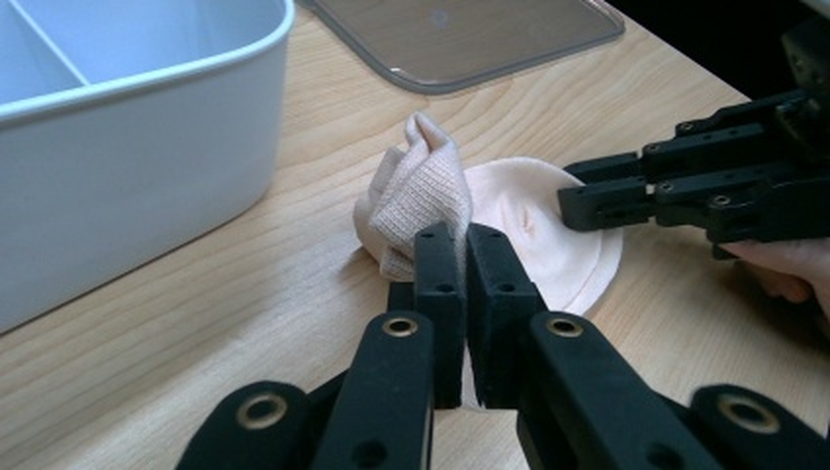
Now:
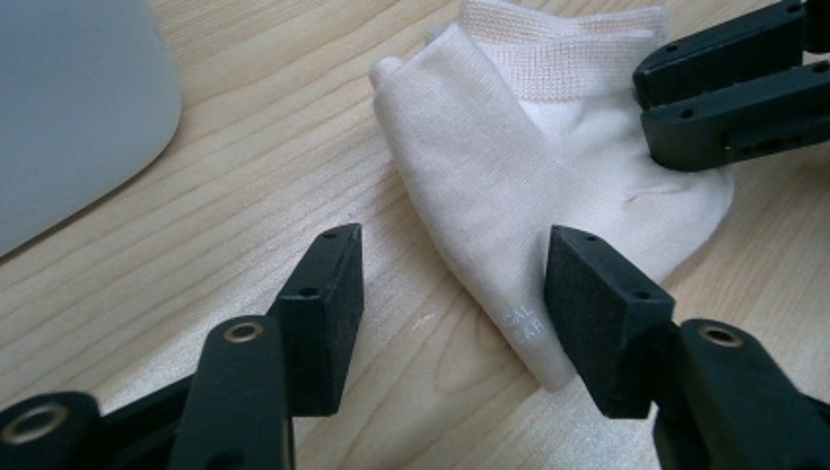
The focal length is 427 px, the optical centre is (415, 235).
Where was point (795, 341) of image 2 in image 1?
[646, 363]
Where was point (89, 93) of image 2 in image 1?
[246, 163]
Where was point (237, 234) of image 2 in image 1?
[307, 261]
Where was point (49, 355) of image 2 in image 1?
[186, 326]
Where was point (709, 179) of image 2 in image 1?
[601, 258]
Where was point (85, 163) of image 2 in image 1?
[223, 203]
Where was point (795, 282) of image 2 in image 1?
[649, 328]
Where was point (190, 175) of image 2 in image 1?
[274, 218]
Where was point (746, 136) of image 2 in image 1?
moved
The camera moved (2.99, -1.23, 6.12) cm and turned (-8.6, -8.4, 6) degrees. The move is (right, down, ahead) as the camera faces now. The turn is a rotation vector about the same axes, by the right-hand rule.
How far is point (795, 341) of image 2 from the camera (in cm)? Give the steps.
Same point in image 1: (646, 363)
Lens distortion: small
Without the rotation = (646, 363) rotated by (8.6, 8.4, -6) degrees = (736, 275)
Disparity in y = 275 - 341 = -66 px
Pixels from centre = 275 - 235 = 40 px
Depth = (focal length × move down - pixels from centre × move ahead) / disparity = (427 × (-1.23) - 40 × 6.12) / (-66) = (-525.21 - 244.8) / (-66) = -770.01 / (-66) = 11.7 cm
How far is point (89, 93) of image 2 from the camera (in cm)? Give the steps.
Same point in image 1: (246, 163)
Lens distortion: small
Without the rotation = (246, 163) rotated by (8.6, 8.4, -6) degrees = (301, 115)
Disparity in x = 301 - 89 = 212 px
Pixels from centre = 301 - 415 = -114 px
Depth = (focal length × move right - pixels from centre × move ahead) / disparity = (427 × 2.99 - (-114) × 6.12) / 212 = (1276.73 - (-697.68)) / 212 = 1974.41 / 212 = 9.3 cm
